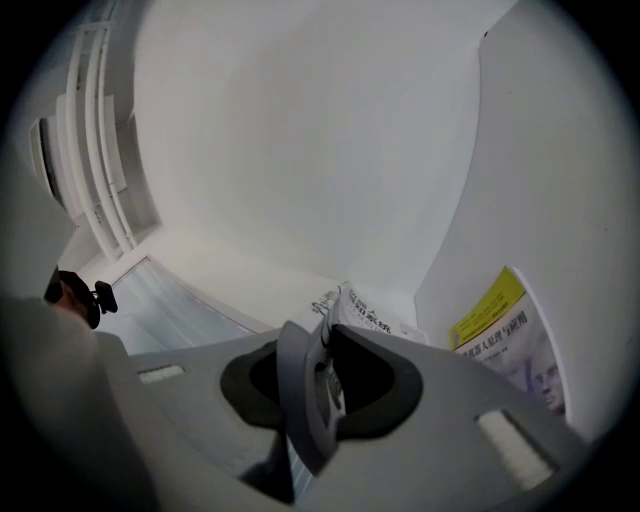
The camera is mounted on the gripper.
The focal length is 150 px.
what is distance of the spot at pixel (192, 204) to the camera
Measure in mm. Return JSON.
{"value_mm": 555}
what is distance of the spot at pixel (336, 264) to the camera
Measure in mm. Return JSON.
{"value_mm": 521}
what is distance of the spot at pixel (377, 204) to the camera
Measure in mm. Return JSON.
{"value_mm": 359}
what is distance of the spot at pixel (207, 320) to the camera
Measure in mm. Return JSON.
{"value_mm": 417}
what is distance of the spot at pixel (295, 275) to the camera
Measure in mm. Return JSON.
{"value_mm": 579}
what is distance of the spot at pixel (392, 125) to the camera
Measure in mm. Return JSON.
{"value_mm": 240}
